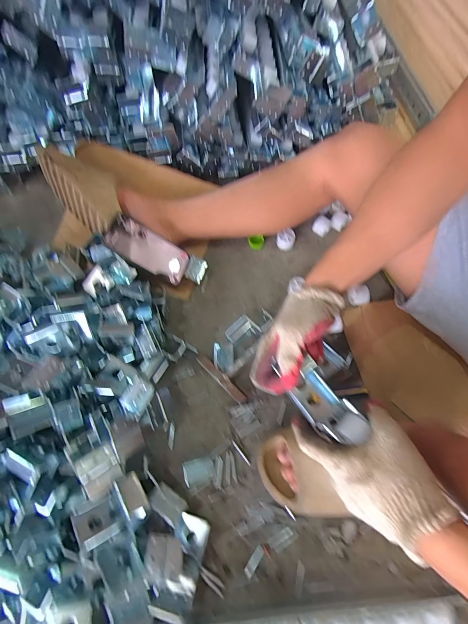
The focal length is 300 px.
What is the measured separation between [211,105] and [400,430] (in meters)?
0.588

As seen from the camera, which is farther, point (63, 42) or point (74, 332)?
point (63, 42)

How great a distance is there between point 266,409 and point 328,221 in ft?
1.282

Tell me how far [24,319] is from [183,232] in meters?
0.298

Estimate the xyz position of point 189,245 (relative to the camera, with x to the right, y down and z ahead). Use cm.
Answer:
(-8.9, -13.4, 60.4)

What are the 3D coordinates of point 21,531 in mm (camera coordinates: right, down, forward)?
(-244, 252, 345)

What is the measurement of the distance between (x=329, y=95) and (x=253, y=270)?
0.367 m

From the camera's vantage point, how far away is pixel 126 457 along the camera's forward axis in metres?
0.399

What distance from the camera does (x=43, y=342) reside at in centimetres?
40.1

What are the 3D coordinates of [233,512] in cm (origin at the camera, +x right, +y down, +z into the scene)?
(0.0, 28.7, 43.1)

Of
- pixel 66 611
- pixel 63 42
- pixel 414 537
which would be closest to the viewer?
pixel 414 537

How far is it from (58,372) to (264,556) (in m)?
0.372

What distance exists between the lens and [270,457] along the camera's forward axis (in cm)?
43.5

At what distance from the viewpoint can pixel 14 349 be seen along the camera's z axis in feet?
1.350

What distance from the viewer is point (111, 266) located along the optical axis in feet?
1.761

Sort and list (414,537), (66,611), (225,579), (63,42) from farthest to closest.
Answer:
1. (63,42)
2. (225,579)
3. (66,611)
4. (414,537)

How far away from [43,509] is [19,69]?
814 mm

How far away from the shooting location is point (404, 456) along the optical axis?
0.888 feet

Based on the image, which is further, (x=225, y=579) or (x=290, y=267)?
(x=290, y=267)

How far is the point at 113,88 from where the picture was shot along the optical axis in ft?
2.014

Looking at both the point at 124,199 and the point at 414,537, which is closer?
the point at 414,537

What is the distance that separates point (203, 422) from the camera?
485mm

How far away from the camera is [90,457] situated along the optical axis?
14.84 inches
